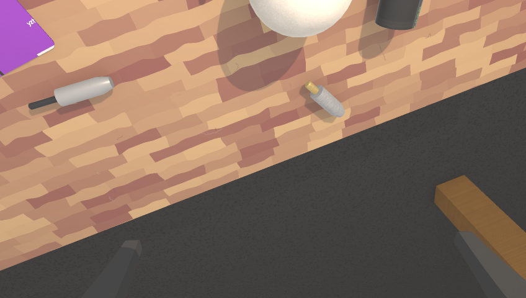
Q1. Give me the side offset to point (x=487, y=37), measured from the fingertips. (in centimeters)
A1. right: 17.1cm

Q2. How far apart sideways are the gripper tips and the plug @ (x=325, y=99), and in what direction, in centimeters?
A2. right: 3.8cm

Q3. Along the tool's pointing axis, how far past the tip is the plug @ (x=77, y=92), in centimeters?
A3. approximately 12.1cm

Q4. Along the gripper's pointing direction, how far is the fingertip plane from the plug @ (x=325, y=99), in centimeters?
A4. approximately 16.2cm

